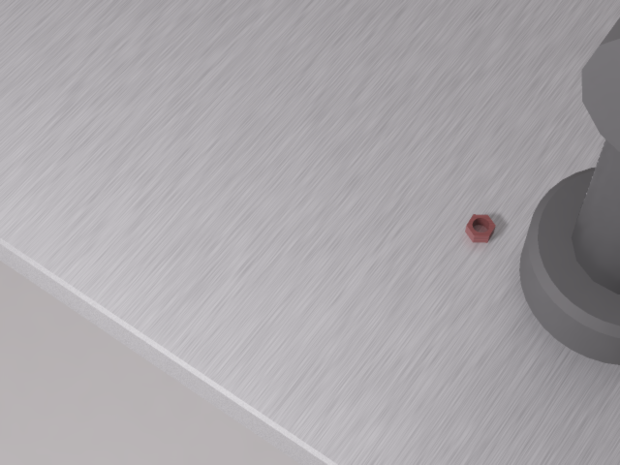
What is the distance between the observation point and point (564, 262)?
0.56 metres

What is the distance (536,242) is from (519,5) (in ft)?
0.60

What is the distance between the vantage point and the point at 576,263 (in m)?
0.56

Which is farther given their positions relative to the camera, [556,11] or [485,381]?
[556,11]

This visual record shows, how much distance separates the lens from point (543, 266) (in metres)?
0.56

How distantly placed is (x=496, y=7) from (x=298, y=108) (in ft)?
0.44

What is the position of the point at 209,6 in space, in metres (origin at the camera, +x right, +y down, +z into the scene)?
(-0.057, -0.130, 0.686)

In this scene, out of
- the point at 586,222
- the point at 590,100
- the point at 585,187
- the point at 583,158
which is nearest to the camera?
the point at 590,100

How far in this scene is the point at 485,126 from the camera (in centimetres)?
64.2

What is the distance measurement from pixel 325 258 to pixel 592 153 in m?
0.15

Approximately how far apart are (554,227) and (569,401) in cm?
8.2

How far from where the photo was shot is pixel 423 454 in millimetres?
547

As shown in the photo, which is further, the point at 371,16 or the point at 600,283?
the point at 371,16

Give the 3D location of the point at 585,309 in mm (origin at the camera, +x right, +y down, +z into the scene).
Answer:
(125, 35, 544)

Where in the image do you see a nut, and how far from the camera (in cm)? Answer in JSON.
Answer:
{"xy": [483, 222], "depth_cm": 60.7}

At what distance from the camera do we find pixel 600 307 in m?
0.55

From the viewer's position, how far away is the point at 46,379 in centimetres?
135.2

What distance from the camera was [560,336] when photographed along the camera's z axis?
0.57 meters
